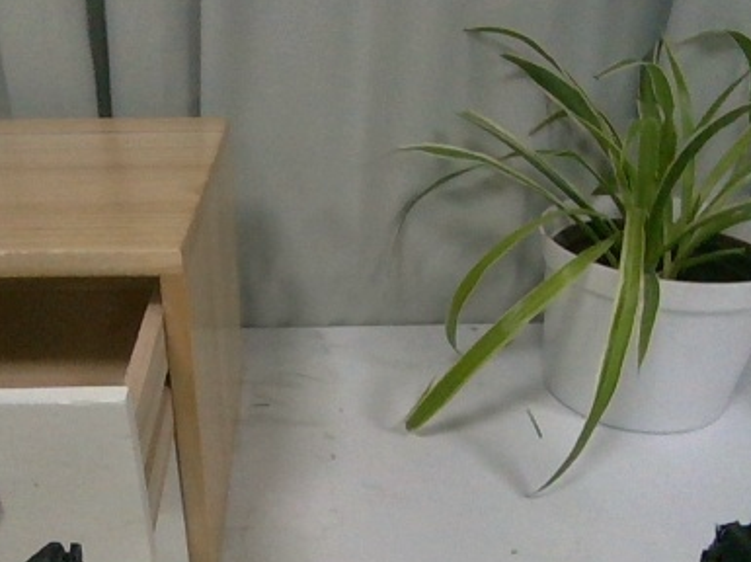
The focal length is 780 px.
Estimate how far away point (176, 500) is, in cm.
39.9
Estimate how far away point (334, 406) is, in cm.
61.0
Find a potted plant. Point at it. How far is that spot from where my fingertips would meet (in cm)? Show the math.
Where the fingertips would meet: pixel (358, 550), depth ≈ 10.0 cm
Potted plant: pixel (658, 231), depth ≈ 52.9 cm
Ahead = object depth - fingertip depth = 52.9 - 10.0 = 42.9 cm
Right of the fingertips ≈ 23.9 cm
Down from the fingertips ≈ -12.2 cm
Straight-line distance = sqrt(ahead^2 + right^2 + down^2) = sqrt(42.9^2 + 23.9^2 + (-12.2)^2) = 50.6 cm
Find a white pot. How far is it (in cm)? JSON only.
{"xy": [711, 322], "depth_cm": 51.0}
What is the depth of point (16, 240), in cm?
33.8
